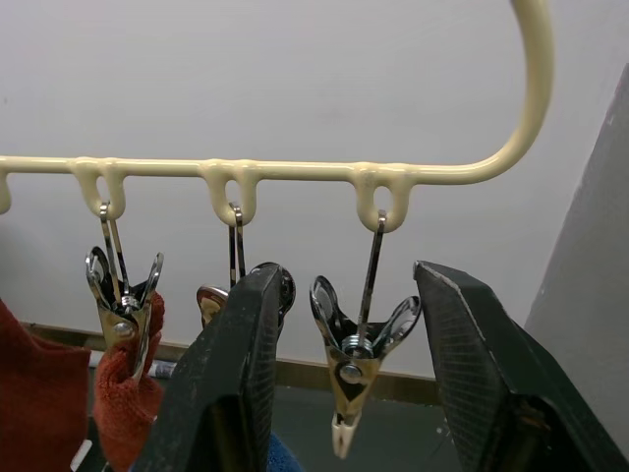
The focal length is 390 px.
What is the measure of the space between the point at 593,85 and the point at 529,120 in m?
0.67

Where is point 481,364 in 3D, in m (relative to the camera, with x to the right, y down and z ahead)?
(0.029, 0.023, 0.068)

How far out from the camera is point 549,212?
73.2 centimetres

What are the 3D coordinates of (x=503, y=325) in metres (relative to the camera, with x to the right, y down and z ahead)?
(0.035, 0.017, 0.070)

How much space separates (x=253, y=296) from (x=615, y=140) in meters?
0.76

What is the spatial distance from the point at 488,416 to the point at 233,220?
142mm

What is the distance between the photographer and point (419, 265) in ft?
0.39

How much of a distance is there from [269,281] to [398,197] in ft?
0.23

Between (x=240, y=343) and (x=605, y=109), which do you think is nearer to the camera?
(x=240, y=343)

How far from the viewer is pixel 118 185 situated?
186 millimetres

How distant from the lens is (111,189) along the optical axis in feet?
0.61

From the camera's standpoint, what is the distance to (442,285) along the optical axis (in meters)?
0.09

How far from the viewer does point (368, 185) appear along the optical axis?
0.14m

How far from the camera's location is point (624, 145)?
23.70 inches

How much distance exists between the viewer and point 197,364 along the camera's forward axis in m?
0.07

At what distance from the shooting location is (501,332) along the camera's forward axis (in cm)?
6.9

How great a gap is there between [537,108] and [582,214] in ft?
2.31

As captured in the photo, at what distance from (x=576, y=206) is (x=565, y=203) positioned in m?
0.02

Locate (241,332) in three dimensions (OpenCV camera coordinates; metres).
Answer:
(-0.014, 0.018, 0.070)

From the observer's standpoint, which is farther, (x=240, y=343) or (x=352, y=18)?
(x=352, y=18)
